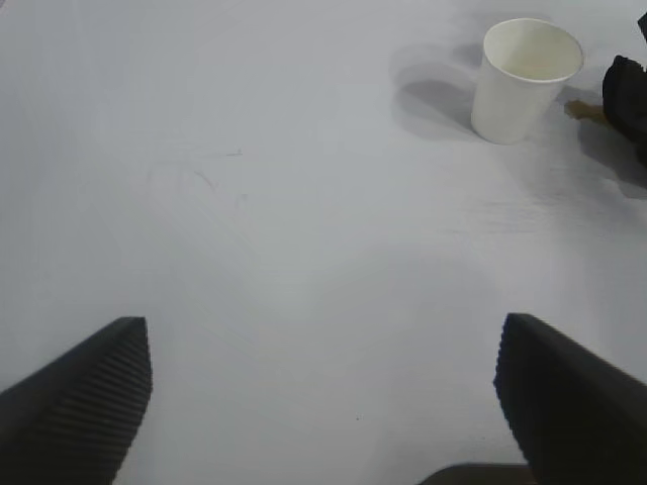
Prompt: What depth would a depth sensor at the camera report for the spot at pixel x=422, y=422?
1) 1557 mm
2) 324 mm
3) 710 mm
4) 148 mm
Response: 2

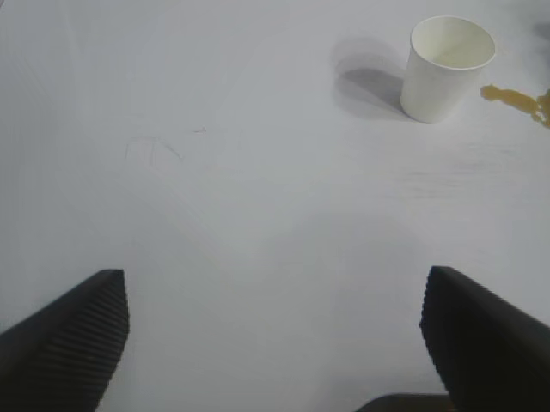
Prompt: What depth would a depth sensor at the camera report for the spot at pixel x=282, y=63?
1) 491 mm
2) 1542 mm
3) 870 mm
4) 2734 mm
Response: 1

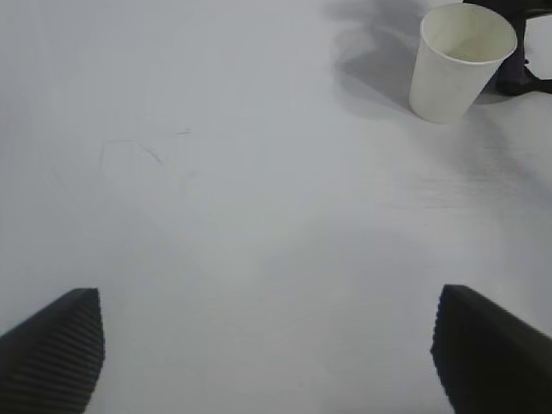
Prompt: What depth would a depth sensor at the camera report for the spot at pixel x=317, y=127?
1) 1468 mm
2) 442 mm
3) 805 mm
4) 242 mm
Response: 2

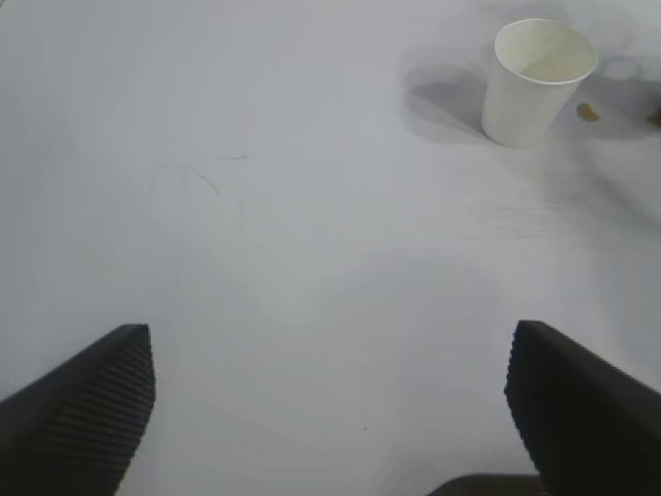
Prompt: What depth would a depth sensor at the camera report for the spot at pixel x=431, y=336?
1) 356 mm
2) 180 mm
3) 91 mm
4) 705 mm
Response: 1

